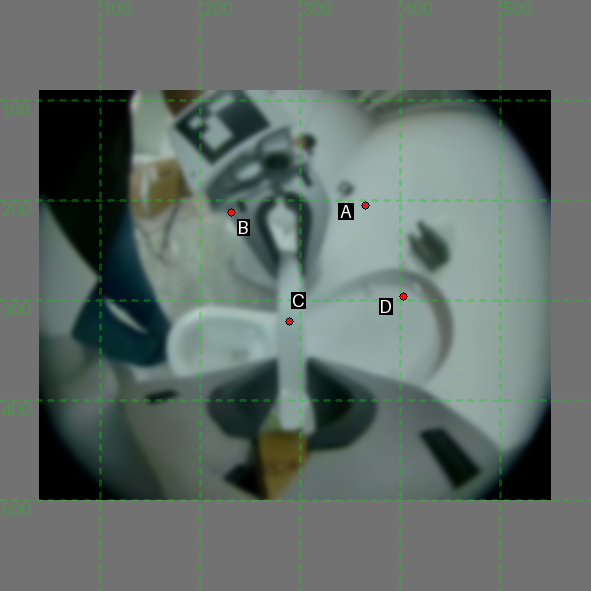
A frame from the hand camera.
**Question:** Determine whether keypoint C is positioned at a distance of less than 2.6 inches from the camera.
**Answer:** Nope

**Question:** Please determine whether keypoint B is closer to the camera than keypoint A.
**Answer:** Yep

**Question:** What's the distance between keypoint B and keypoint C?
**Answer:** Roughly 4.5 inches.

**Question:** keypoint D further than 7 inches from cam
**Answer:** Yep

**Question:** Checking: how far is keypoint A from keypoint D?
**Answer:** approx 34.6 inches

